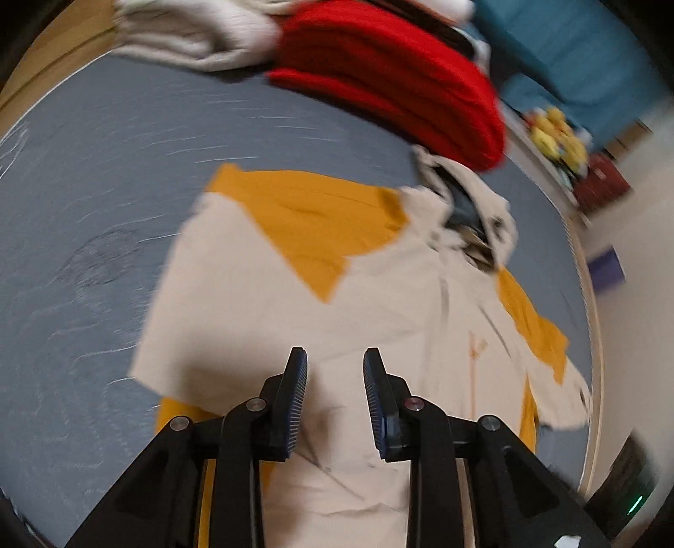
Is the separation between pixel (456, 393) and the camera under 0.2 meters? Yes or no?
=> no
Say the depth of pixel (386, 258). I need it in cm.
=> ~31.3 centimeters
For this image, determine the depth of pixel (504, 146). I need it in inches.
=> ~16.6 inches
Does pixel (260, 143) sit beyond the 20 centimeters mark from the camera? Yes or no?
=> yes
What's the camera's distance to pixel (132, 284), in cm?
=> ~21.1 centimeters
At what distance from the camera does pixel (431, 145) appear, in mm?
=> ~489 millimeters
